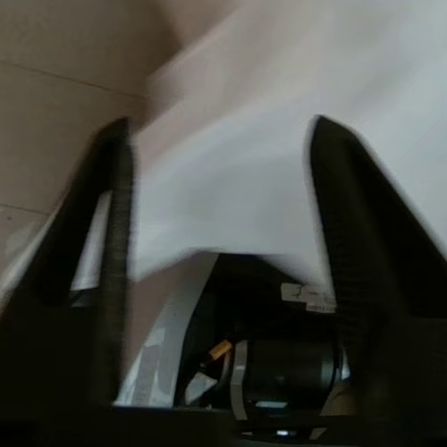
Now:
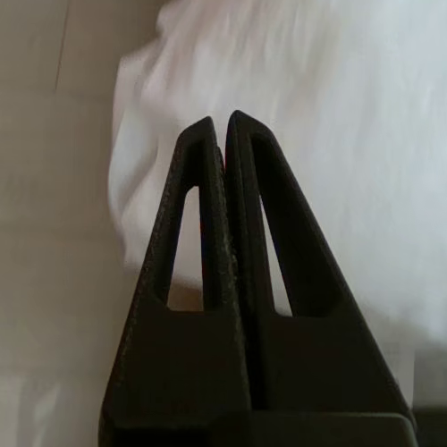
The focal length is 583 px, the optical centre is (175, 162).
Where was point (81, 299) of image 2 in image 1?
[62, 142]
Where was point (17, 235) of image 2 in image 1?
[4, 71]
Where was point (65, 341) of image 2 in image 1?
[42, 181]
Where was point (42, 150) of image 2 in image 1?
out of view
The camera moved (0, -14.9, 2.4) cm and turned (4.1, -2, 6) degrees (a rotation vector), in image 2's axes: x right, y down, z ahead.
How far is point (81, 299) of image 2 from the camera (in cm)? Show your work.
Same point in image 1: (62, 142)
Lens distortion: small
Without the rotation = (62, 142) rotated by (-4.1, 2, -6) degrees = (84, 194)
Shift in y = 194 − 299 = -105 px
Pixels from centre = 194 − 162 = 32 px
Depth = (focal length × move down − pixels from centre × move ahead) ÷ shift = (583 × (-14.9) − 32 × 2.4) ÷ (-105) = (-8686.7 − 76.8) ÷ (-105) = -8763.5 ÷ (-105) = 83.5 cm
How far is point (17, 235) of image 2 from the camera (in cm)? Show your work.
Same point in image 1: (4, 71)
Lens distortion: small
Without the rotation = (4, 71) rotated by (-4.1, 2, -6) degrees = (21, 131)
Shift in y = 131 − 235 = -104 px
Pixels from centre = 131 − 162 = -31 px
Depth = (focal length × move down − pixels from centre × move ahead) ÷ shift = (583 × (-14.9) − (-31) × 2.4) ÷ (-104) = (-8686.7 − (-74.4)) ÷ (-104) = -8612.3 ÷ (-104) = 82.8 cm
